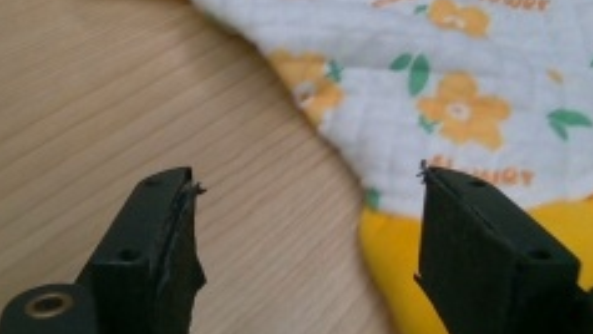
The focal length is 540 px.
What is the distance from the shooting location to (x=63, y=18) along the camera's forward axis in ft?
0.699

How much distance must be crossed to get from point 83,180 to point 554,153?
149 mm

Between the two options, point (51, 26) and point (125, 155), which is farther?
point (51, 26)

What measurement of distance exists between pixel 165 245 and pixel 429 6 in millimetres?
163

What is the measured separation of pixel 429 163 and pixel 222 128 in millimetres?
69

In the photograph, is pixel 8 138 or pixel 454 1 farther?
pixel 454 1

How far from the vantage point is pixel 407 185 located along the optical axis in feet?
0.546

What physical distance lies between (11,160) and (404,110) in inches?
5.17

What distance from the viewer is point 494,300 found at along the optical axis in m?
0.080

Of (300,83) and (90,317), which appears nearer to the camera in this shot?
(90,317)

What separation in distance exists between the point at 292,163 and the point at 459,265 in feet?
0.306

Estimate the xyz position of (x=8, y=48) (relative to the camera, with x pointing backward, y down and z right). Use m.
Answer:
(-0.202, -0.046, -0.112)

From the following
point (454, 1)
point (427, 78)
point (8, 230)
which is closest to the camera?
point (8, 230)

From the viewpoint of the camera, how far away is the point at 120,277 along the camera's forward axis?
0.068m

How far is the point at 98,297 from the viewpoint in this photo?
68 millimetres

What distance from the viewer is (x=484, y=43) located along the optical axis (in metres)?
0.193

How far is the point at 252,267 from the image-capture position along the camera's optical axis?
0.157 meters

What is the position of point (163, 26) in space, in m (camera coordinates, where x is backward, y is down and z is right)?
(-0.213, -0.056, -0.053)

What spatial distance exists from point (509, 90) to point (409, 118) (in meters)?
0.035

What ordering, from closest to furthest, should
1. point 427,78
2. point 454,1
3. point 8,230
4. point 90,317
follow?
1. point 90,317
2. point 8,230
3. point 427,78
4. point 454,1

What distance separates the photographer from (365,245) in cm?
16.1

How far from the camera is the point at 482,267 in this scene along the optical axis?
0.276 feet

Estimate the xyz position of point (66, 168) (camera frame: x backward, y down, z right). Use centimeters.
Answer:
(-17.3, 0.0, -7.6)
